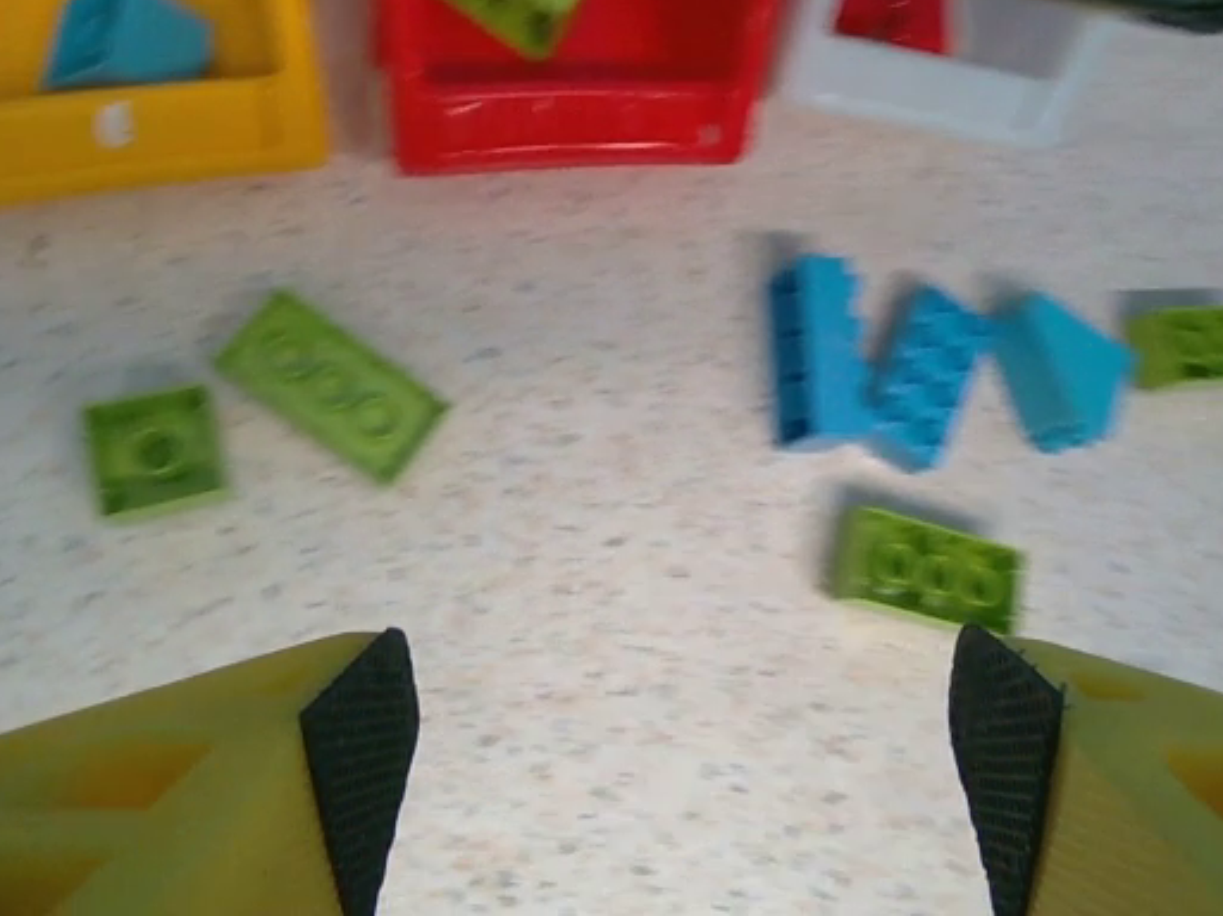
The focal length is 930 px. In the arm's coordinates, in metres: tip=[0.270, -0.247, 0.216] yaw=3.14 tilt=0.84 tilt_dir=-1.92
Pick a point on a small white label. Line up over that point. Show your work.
Small white label: pixel (113, 127)
Where the gripper would land: (448, 648)
Error right in the image ≈ -0.105 m
Error up in the image ≈ 0.135 m
Image right, in the arm's axes = (cos(yaw), sin(yaw)) = (cos(3.14), sin(3.14)) = (-1.000, 0.002)
Image up, in the arm's axes = (-sin(yaw), cos(yaw)) = (-0.002, -1.000)
Move = error right × image right + error up × image up = -0.105 × (-1.000, 0.002) + 0.135 × (-0.002, -1.000) = (0.105, -0.135) m
Goal = tip + move = (0.270, -0.247) + (0.105, -0.135) = (0.375, -0.382) m
Length of the move = √(0.105² + (-0.135)²) = 0.171 m
Lined up to begin with (within 0.02 m)? 0.171 ≥ 0.02, so no
